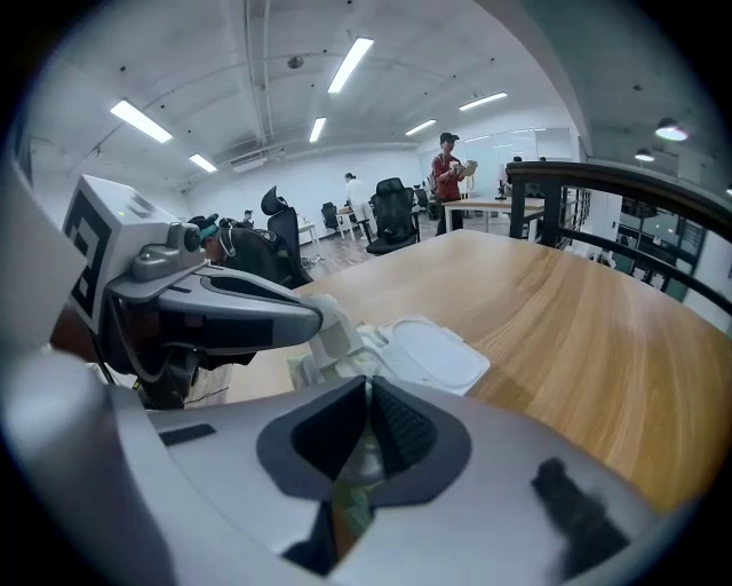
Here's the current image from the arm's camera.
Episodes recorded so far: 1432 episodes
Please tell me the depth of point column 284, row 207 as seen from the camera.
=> ~106.5 centimetres.
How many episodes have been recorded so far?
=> So far, 1432 episodes have been recorded.
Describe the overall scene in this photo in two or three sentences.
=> A fisheye view shows a large office-like room with white walls, ceiling strip lights, desks, office chairs and a few people in the background. In the foreground are grey gripper devices beside a wooden table, with a pale plastic container near the table's edge. A dark railing runs along the right side, overlooking another area.
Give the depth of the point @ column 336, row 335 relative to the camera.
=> ~13.2 centimetres.
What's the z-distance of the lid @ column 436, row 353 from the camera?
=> ~13.8 centimetres.
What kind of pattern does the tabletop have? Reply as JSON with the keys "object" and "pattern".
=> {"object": "tabletop", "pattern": "wood grain"}
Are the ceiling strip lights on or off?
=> The ceiling strip lights are on.
